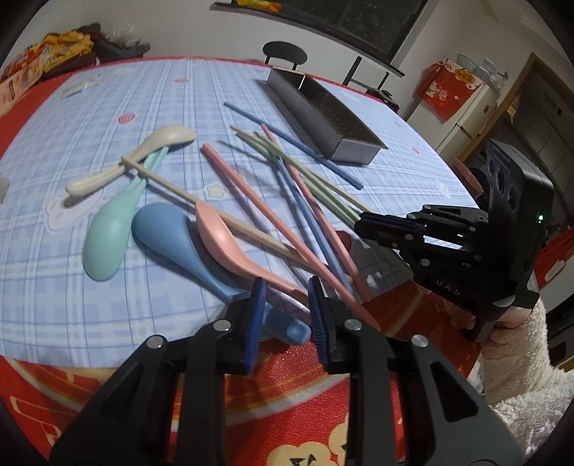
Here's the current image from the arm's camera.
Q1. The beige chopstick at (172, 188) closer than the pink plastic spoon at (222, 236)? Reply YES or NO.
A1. NO.

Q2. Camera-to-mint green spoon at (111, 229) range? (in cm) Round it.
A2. I'd say 11 cm.

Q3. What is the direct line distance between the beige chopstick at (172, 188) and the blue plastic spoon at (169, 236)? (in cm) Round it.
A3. Around 5 cm, point to point.

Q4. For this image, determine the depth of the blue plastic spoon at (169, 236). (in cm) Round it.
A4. The blue plastic spoon at (169, 236) sits about 13 cm away.

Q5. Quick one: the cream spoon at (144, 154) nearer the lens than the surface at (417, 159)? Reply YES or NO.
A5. YES.

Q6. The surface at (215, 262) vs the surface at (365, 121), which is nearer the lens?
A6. Closer: the surface at (215, 262)

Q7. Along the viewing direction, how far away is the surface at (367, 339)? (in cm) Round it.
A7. I'd say 7 cm.

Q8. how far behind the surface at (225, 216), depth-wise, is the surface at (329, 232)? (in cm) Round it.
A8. The surface at (329, 232) is farther by 3 cm.

